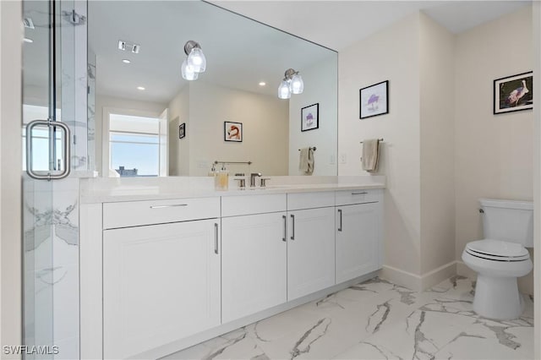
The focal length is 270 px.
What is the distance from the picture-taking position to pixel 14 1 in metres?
0.29

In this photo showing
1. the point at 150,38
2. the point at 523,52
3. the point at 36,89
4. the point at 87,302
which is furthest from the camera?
the point at 523,52

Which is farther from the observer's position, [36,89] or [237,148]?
[237,148]

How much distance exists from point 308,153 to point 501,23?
1.99 m

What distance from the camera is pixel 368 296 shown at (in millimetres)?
2172

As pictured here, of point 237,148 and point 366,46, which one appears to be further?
point 366,46

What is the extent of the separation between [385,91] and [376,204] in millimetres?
1046

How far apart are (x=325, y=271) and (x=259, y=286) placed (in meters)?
0.61

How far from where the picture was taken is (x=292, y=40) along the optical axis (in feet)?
8.46

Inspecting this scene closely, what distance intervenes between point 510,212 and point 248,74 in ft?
7.89

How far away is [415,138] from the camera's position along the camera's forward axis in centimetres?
229

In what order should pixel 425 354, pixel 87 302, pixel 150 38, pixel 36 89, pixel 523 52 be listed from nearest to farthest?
pixel 36 89 < pixel 87 302 < pixel 425 354 < pixel 150 38 < pixel 523 52

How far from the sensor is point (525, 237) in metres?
2.03

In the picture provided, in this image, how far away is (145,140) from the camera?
71.9 inches

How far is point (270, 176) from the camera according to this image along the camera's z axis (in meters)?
2.44

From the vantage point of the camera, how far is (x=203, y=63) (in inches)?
81.4

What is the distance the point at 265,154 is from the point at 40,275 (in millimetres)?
1714

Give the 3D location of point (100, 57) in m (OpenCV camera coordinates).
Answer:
(-1.05, -0.75, 1.66)

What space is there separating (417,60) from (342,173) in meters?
1.22

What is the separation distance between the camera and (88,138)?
5.21ft

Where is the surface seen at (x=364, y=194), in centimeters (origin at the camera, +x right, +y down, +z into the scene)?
(84, 13, 239)

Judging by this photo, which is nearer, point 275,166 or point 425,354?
point 425,354

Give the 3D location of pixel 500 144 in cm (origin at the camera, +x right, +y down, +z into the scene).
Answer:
(199, -31, 233)
